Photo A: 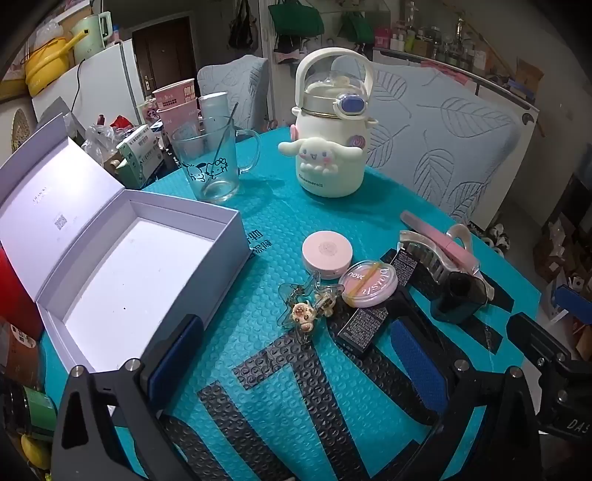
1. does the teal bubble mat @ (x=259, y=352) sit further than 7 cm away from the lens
Yes
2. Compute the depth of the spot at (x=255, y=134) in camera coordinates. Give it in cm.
Around 28.3 cm
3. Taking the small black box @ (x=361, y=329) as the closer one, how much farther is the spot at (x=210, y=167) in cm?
Around 9.0 cm
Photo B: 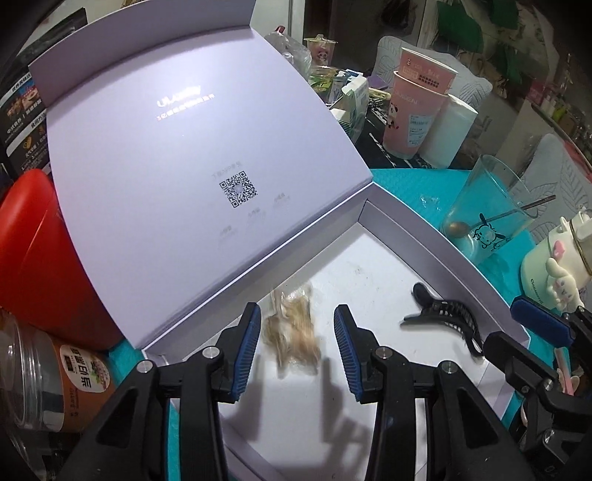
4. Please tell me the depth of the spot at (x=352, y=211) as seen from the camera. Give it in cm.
Around 19.7 cm
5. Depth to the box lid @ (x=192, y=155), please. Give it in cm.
Around 12.5 cm
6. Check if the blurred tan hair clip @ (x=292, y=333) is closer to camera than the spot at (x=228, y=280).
No
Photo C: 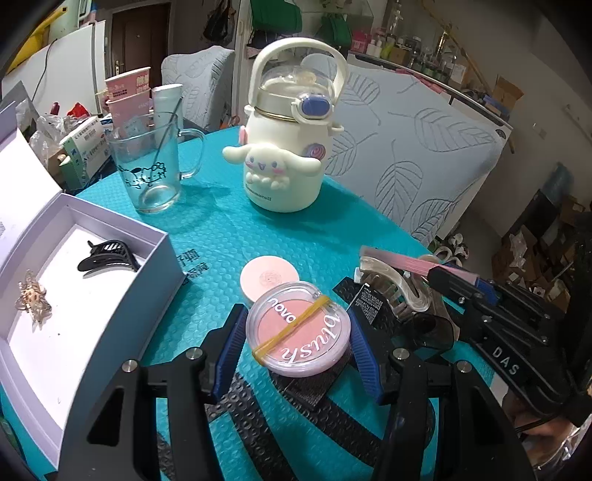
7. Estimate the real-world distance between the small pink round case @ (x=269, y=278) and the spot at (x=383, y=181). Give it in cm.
Around 30.5 cm
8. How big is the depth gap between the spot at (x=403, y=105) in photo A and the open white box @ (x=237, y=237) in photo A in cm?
Around 14.9 cm
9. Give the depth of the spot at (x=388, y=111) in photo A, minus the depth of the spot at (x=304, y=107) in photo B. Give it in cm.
22.8 cm
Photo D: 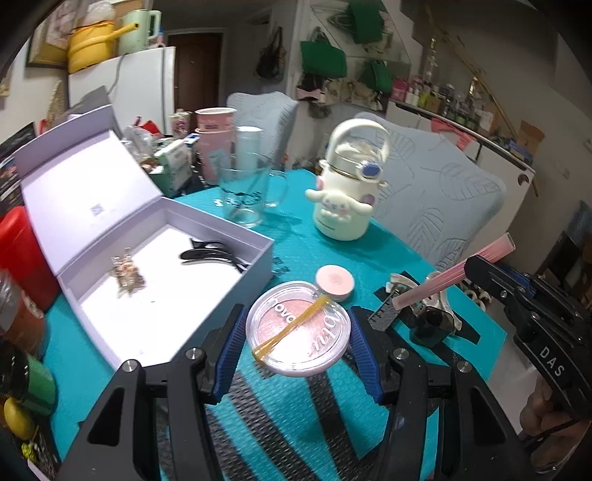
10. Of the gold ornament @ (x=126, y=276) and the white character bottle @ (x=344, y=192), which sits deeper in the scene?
The white character bottle
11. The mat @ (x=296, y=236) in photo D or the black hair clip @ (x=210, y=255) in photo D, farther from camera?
The mat
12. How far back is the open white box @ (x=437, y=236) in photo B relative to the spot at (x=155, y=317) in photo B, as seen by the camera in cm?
Around 5.5 cm
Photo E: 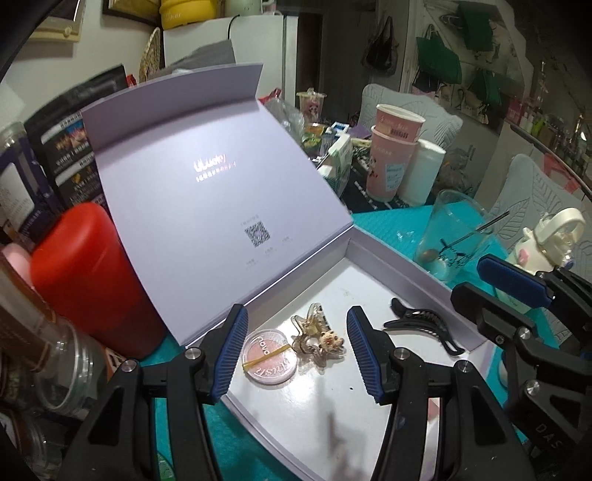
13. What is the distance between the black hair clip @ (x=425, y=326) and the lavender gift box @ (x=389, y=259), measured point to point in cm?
Around 9.0 cm
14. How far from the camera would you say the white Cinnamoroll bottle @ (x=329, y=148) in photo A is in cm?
Around 22.4 cm
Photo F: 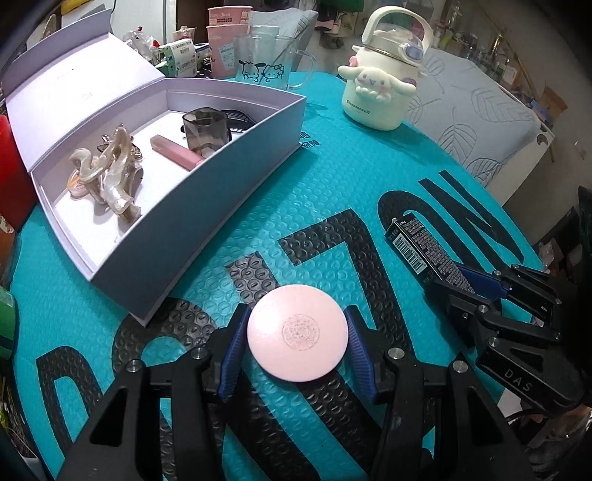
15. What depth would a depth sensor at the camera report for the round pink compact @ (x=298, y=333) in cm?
Around 10.2 cm
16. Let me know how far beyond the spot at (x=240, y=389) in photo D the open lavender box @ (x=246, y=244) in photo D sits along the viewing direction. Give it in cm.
Around 10.8 cm
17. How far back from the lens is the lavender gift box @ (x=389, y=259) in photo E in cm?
Around 24.6 cm
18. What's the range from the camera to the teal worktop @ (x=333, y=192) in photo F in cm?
Around 19.2 cm
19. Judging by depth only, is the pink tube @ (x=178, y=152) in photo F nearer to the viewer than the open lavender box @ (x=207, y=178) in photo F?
No
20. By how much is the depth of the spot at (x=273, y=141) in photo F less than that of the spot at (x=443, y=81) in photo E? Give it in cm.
99.4 cm
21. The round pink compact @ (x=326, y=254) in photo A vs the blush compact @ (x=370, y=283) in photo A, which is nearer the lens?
The blush compact
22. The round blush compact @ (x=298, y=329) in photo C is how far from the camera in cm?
Around 10.6 cm
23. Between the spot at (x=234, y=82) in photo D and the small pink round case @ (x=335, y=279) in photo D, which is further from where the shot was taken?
The spot at (x=234, y=82) in photo D
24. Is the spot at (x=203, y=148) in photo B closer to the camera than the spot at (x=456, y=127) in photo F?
Yes
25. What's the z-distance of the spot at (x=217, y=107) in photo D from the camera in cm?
Around 316.9 cm
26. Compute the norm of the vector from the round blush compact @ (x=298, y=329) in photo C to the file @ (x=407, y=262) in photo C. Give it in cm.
Around 12.0 cm
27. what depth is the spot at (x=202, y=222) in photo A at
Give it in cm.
Around 24.4 cm
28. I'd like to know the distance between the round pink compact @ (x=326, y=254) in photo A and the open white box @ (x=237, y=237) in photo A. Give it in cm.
Around 8.7 cm
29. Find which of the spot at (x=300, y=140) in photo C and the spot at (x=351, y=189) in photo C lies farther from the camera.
The spot at (x=351, y=189) in photo C
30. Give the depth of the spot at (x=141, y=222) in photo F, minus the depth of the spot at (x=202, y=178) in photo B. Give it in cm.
-4.1 cm
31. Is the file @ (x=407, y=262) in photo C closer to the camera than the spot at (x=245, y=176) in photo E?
Yes
